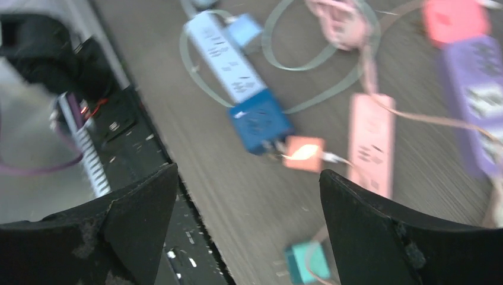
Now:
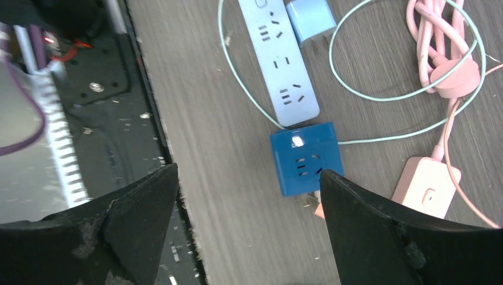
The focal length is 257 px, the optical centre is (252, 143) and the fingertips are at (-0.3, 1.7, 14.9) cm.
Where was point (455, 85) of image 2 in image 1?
[356, 35]
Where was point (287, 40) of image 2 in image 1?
[233, 51]
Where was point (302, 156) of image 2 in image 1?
[253, 117]
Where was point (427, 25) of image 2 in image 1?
[323, 7]
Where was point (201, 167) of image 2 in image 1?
[195, 161]
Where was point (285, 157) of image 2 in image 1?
[240, 122]
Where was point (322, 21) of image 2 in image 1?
[252, 30]
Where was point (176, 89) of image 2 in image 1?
[167, 112]
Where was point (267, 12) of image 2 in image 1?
[213, 38]
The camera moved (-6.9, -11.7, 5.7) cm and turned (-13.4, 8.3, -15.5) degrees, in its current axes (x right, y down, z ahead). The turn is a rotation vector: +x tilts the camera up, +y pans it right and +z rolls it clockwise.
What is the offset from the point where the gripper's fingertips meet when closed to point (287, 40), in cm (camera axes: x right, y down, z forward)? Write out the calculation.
Same point in image 1: (233, 51)
Lens distortion: small
Corrected for the turn = (233, 51) rotated by (13.4, -8.3, 15.5) degrees = (228, -34)
Disparity in y = -34 − 40 = -74 px
Pixels from centre = -34 − 143 = -177 px
Depth = (focal length × move down − pixels from centre × move ahead) / disparity = (257 × (-11.7) − (-177) × 5.7) / (-74) = (-3006.9 − (-1008.9)) / (-74) = -1998 / (-74) = 27.0 cm
Right of the camera = (x − centre x) × depth / focal length = (287 − 252) × 27.0 / 257 = 3.7 cm
Down from the camera = (y − centre y) × depth / focal length = (40 − 143) × 27.0 / 257 = -10.8 cm
Offset = (right, down, depth) − fingertips = (3.7, -10.8, 27.0) − (-0.3, 1.7, 14.9) = (4.0, -12.5, 12.1) cm
Between the fingers? no
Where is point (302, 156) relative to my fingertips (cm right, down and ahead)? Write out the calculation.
Same point in image 1: (253, 117)
Lens distortion: small
Corrected for the turn = (253, 117) rotated by (13.4, -8.3, 15.5) degrees = (231, 50)
Disparity in y = 50 − 156 = -106 px
Pixels from centre = 50 − 143 = -93 px
Depth = (focal length × move down − pixels from centre × move ahead) / disparity = (257 × (-11.7) − (-93) × 5.7) / (-106) = (-3006.9 − (-530.1)) / (-106) = -2476.8 / (-106) = 23.4 cm
Right of the camera = (x − centre x) × depth / focal length = (302 − 252) × 23.4 / 257 = 4.6 cm
Down from the camera = (y − centre y) × depth / focal length = (156 − 143) × 23.4 / 257 = 1.2 cm
Offset = (right, down, depth) − fingertips = (4.6, 1.2, 23.4) − (-0.3, 1.7, 14.9) = (4.9, -0.5, 8.5) cm
Between the fingers? no
